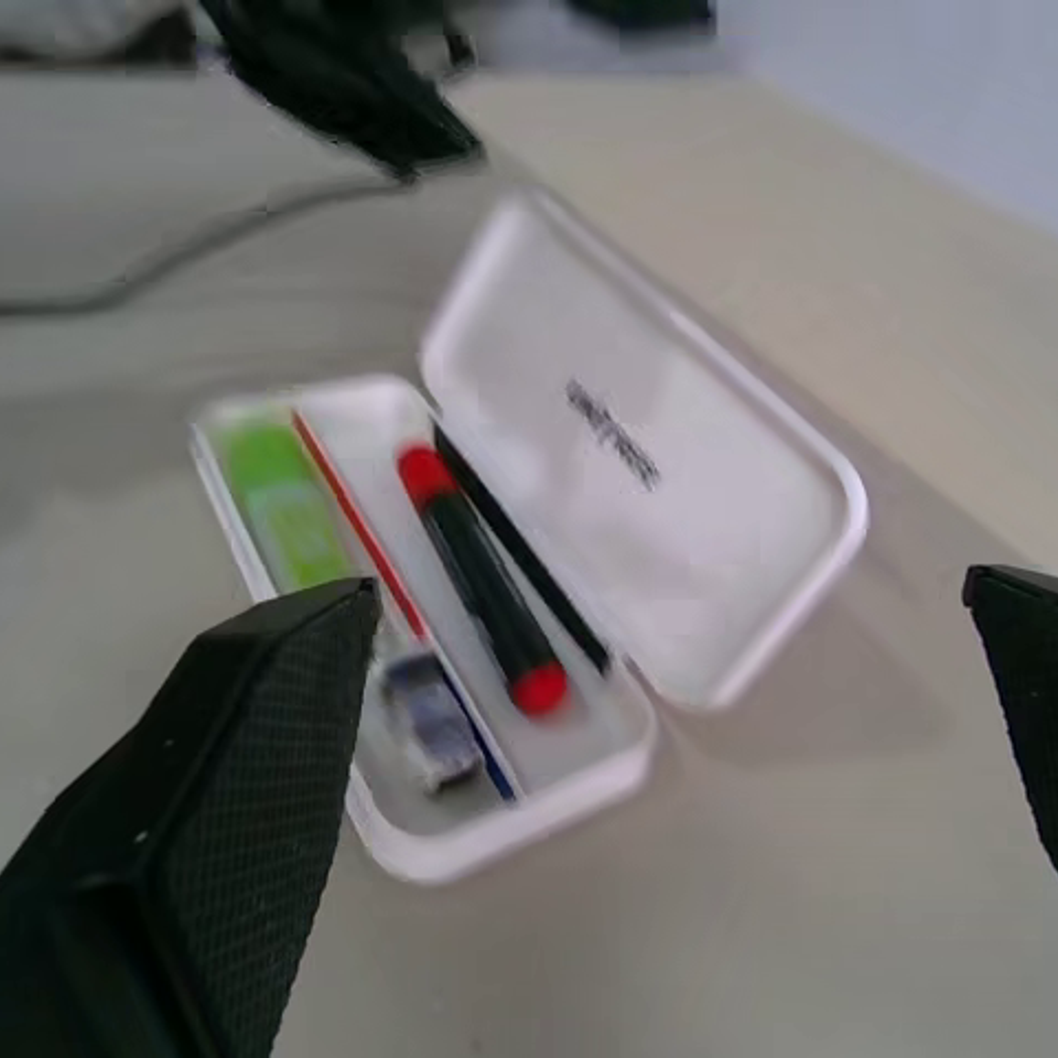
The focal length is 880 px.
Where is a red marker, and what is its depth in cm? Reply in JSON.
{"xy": [474, 567], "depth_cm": 29.2}
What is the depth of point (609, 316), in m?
0.313
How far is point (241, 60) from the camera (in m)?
0.227
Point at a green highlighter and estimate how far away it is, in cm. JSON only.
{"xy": [283, 505], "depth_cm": 30.8}
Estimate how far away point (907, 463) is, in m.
0.429
